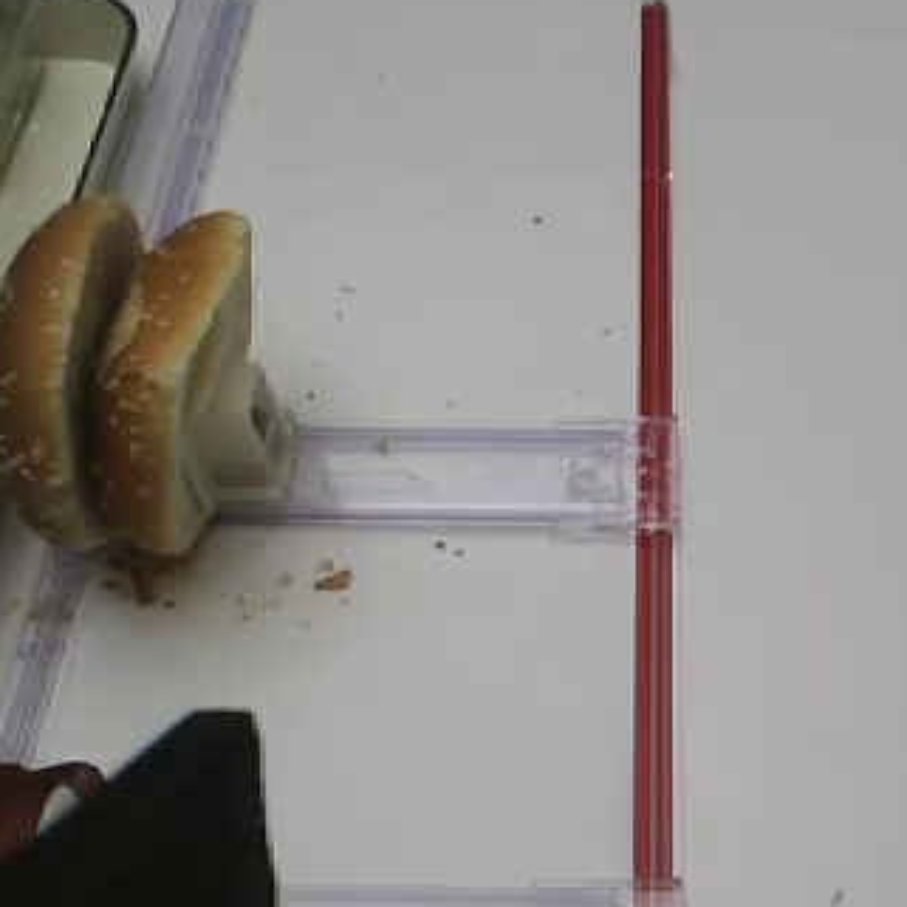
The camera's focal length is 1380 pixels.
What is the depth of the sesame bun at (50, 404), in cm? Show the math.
Physical span ≈ 8.1 cm
Edge pixels: (35, 530), (75, 205)
Span in pixels = √((75 − 35)² + (530 − 205)²) = 327 px
Depth = focal length × physical span ÷ span in pixels = 1380 × 8.1 ÷ 327 = 34.2 cm
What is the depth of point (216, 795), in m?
0.10
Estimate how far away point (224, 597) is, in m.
0.39
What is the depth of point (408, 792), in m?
0.35
